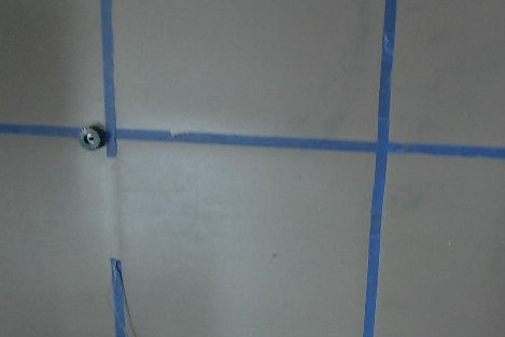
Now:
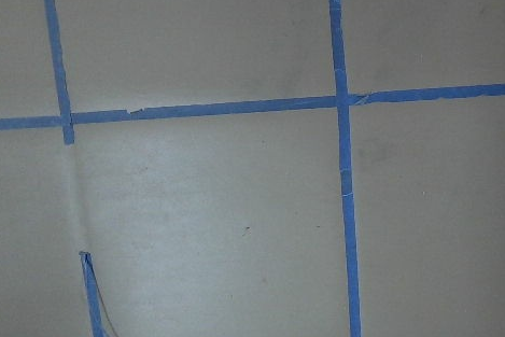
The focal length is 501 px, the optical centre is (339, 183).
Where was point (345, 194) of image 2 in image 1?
[373, 235]
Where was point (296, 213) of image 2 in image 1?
[323, 248]
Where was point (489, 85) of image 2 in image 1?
out of view
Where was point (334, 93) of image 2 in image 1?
[375, 139]
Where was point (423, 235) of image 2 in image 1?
[443, 282]
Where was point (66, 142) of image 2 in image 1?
[108, 155]
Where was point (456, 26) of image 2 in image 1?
[504, 88]
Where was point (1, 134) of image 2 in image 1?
[46, 139]
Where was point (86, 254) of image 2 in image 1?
[117, 261]
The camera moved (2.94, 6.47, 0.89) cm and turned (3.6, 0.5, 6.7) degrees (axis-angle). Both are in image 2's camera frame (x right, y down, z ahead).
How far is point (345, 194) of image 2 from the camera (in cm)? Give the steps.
In image 1: (373, 235)
Lens distortion: small
Without the rotation = (373, 235) rotated by (-3.6, -0.5, -6.7) degrees = (377, 263)
Shift in y = 263 − 194 = 69 px
Pixels from centre = 263 − 183 = 80 px
Depth = (focal length × move down − pixels from centre × move ahead) ÷ shift = (501 × 6.47 − 80 × 0.89) ÷ 69 = (3241.47 − 71.2) ÷ 69 = 3170.27 ÷ 69 = 45.9 cm
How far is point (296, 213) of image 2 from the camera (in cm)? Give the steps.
In image 1: (323, 248)
Lens distortion: small
Without the rotation = (323, 248) rotated by (-3.6, -0.5, -6.7) degrees = (328, 282)
Shift in y = 282 − 213 = 69 px
Pixels from centre = 282 − 183 = 99 px
Depth = (focal length × move down − pixels from centre × move ahead) ÷ shift = (501 × 6.47 − 99 × 0.89) ÷ 69 = (3241.47 − 88.11) ÷ 69 = 3153.36 ÷ 69 = 45.7 cm
